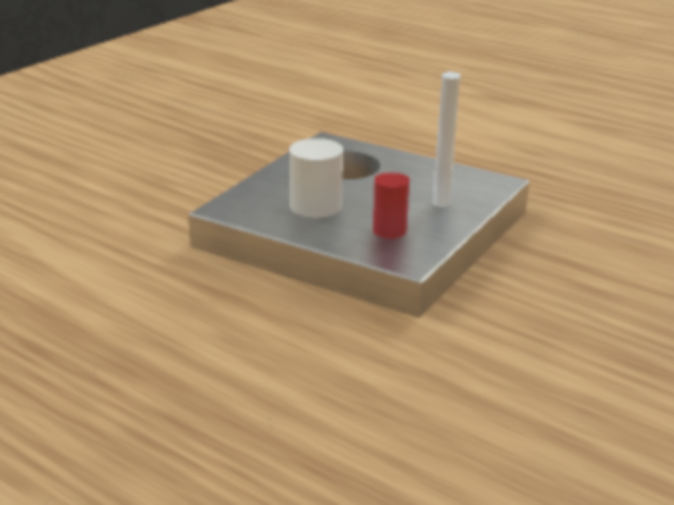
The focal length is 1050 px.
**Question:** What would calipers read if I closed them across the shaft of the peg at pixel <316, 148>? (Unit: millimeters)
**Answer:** 17

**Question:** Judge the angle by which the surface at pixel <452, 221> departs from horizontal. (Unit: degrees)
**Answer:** 0

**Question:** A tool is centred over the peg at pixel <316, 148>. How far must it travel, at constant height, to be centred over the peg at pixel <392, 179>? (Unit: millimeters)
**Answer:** 30

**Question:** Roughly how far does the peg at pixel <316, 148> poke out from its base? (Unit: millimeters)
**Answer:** 20

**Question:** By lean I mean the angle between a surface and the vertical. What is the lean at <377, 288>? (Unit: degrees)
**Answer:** 0

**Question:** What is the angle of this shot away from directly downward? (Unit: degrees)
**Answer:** 62

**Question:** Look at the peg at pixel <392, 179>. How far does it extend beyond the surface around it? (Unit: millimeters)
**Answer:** 18

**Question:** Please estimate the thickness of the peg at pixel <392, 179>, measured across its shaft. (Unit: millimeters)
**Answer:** 11

